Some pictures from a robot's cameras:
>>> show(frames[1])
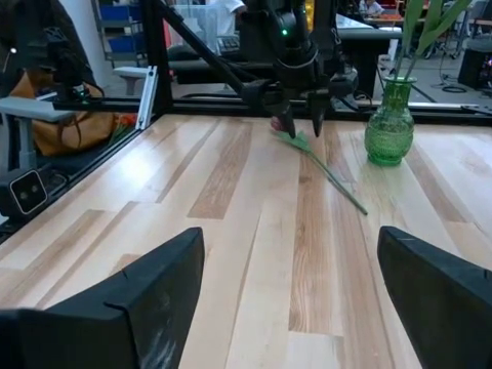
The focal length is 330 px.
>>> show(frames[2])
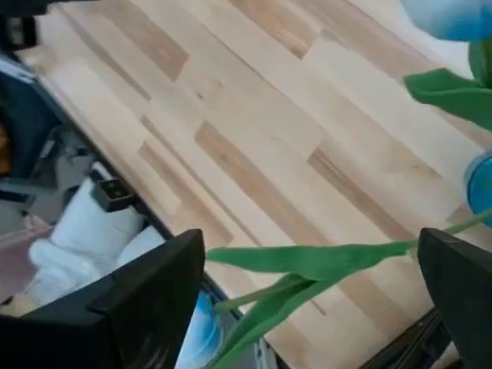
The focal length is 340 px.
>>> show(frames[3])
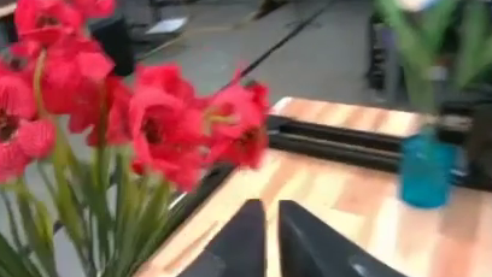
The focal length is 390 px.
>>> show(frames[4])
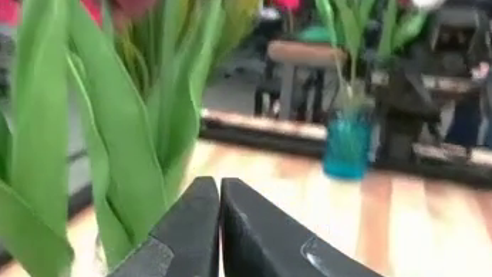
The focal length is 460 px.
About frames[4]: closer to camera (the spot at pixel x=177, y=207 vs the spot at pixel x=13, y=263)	The spot at pixel x=177, y=207.
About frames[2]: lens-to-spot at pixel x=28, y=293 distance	33.0 in.
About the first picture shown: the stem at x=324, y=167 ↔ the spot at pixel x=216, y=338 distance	13.2 in.
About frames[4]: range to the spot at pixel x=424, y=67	23.9 in.
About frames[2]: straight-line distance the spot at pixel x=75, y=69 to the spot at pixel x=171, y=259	25.4 in.
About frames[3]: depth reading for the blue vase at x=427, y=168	19.7 in.
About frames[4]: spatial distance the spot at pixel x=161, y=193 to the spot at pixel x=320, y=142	28.2 in.
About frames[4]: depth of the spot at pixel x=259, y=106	116.7 in.
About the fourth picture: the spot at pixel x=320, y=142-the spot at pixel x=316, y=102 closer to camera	The spot at pixel x=320, y=142.
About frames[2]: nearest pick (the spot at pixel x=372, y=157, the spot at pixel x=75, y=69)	The spot at pixel x=372, y=157.
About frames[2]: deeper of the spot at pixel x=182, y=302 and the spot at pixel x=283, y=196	The spot at pixel x=283, y=196.
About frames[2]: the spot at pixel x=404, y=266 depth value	14.4 in.
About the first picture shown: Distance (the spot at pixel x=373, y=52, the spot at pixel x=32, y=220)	42.9 in.
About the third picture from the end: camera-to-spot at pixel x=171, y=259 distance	3.3 in.
